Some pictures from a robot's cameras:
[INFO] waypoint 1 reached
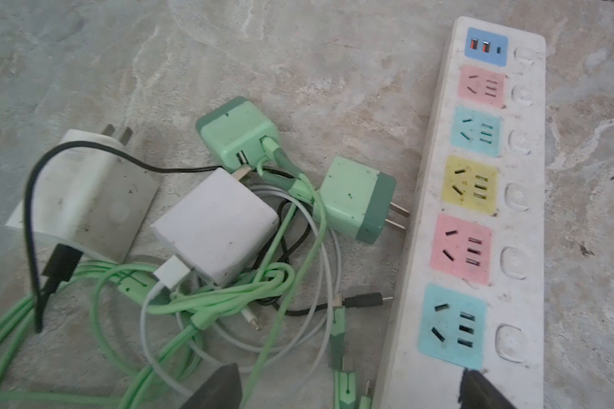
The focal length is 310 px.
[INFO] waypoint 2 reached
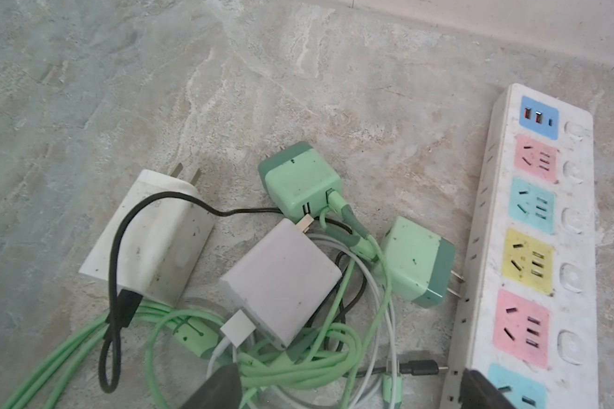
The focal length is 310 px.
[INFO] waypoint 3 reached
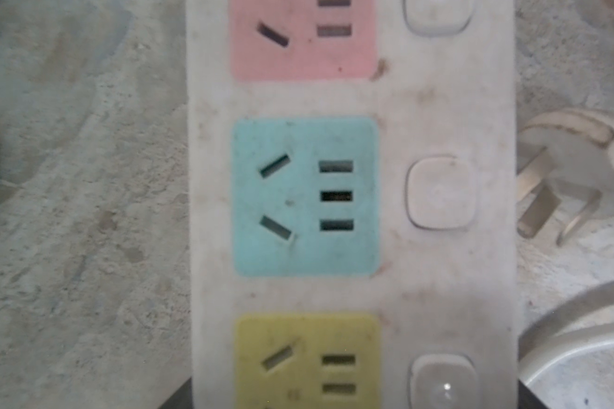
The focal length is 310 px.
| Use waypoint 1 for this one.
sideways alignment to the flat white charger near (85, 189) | Left by 13.5 cm. |
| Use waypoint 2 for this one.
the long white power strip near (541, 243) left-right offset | Right by 13.5 cm. |
